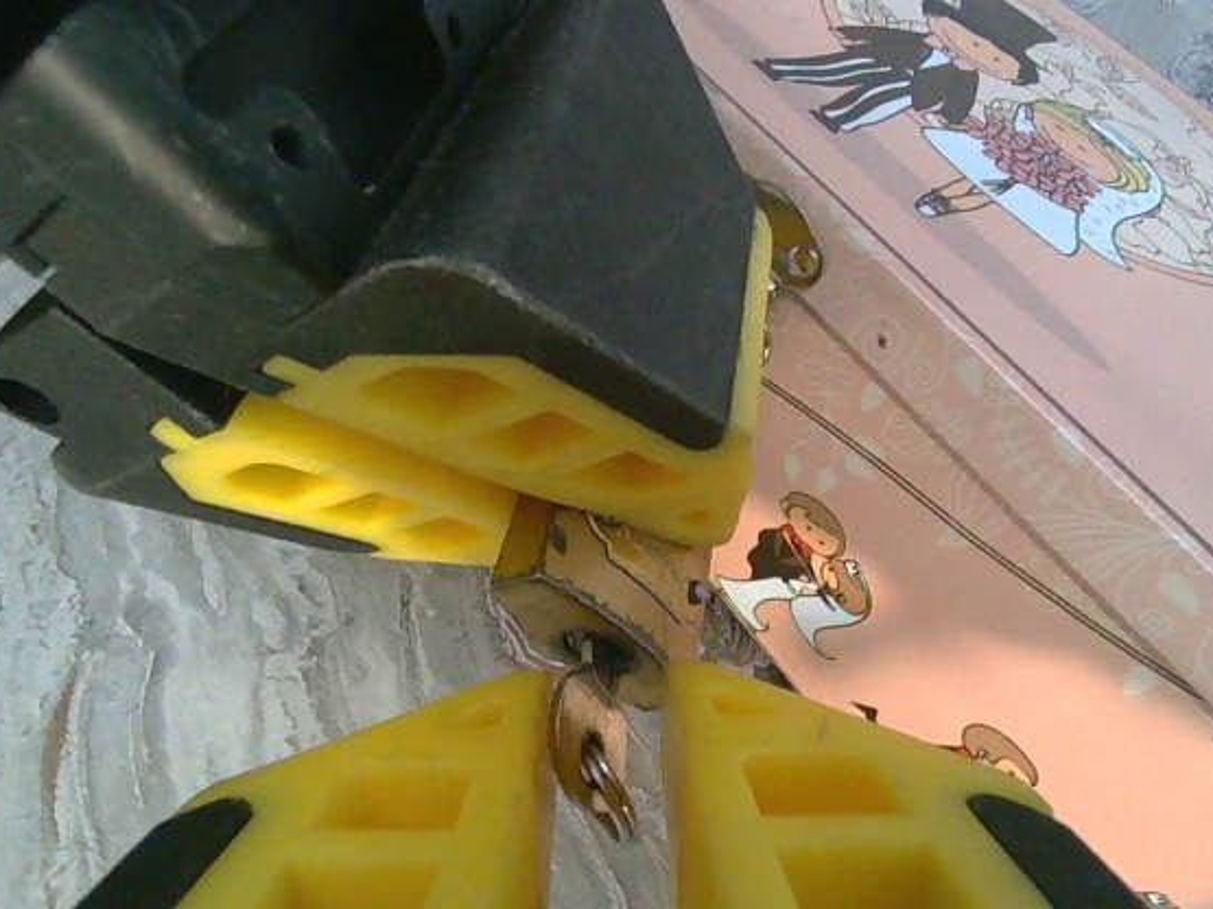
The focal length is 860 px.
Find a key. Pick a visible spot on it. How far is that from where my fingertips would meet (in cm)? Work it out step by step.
Where the fingertips would meet: pixel (611, 708), depth ≈ 9.3 cm
Key: pixel (586, 722), depth ≈ 9.2 cm
Ahead = object depth - fingertip depth = 9.2 - 9.3 = -0.1 cm
Right of the fingertips ≈ -0.3 cm
Down from the fingertips ≈ 0.1 cm
Distance = √(ahead² + right² + down²) = √((-0.1)² + (-0.3)² + 0.1²) = 0.3 cm
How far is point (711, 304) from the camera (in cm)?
7.9
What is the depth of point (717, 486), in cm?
8.7
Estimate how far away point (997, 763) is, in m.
0.144
